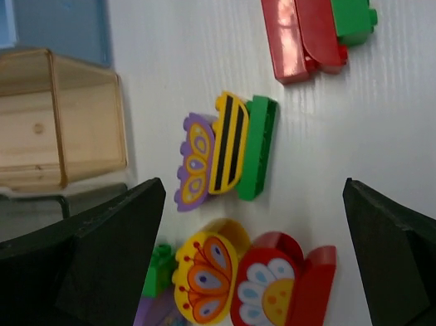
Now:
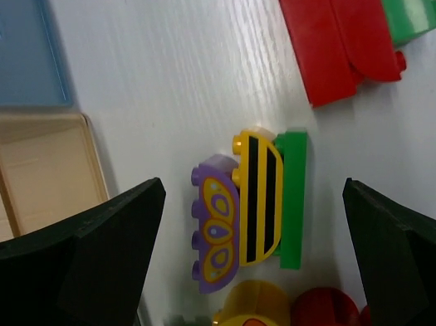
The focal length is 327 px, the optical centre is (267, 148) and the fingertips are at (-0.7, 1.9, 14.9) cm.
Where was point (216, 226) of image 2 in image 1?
[195, 160]
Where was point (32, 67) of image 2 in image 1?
[86, 33]
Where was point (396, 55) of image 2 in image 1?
[338, 48]
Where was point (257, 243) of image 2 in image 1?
[223, 177]
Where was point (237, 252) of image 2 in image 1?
[208, 182]
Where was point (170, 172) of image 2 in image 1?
[173, 125]
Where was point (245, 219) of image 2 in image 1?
[217, 157]
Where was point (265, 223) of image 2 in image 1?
[231, 162]
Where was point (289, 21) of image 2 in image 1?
[265, 16]
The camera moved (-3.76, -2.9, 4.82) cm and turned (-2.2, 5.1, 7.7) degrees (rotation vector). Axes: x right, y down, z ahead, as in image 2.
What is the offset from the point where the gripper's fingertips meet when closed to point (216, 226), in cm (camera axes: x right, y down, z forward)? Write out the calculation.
In image 1: (195, 160)
Lens distortion: small
Corrected for the turn = (195, 160) rotated by (2.2, -5.1, -7.7) degrees = (165, 159)
Shift in y = 159 − 226 = -67 px
Pixels from centre = 159 − 148 = 11 px
Depth = (focal length × move down − pixels from centre × move ahead) / shift = (327 × (-2.9) − 11 × 4.82) / (-67) = (-948.3 − 53.02) / (-67) = -1001.32 / (-67) = 14.9 cm
Right of the camera = (x − centre x) × depth / focal length = (216 − 267) × 14.9 / 327 = -2.3 cm
Down from the camera = (y − centre y) × depth / focal length = (226 − 148) × 14.9 / 327 = 3.6 cm
Offset = (right, down, depth) − fingertips = (-2.3, 3.6, 14.9) − (-0.7, 1.9, 14.9) = (-1.6, 1.7, 0.0) cm
Would the fingertips close on that exact spot? maybe
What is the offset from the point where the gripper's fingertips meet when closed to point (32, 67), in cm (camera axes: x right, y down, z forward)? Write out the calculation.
In image 1: (86, 33)
Lens distortion: small
Corrected for the turn = (86, 33) rotated by (2.2, -5.1, -7.7) degrees = (27, 41)
Shift in y = 41 − 67 = -26 px
Pixels from centre = 41 − 148 = -107 px
Depth = (focal length × move down − pixels from centre × move ahead) / shift = (327 × (-2.9) − (-107) × 4.82) / (-26) = (-948.3 − (-515.74)) / (-26) = -432.56 / (-26) = 16.6 cm
Right of the camera ≈ -12.1 cm
Down from the camera ≈ -4.2 cm
Offset = (right, down, depth) − fingertips = (-12.1, -4.2, 16.6) − (-0.7, 1.9, 14.9) = (-11.4, -6.1, 1.7) cm
Would the fingertips close on that exact spot? no
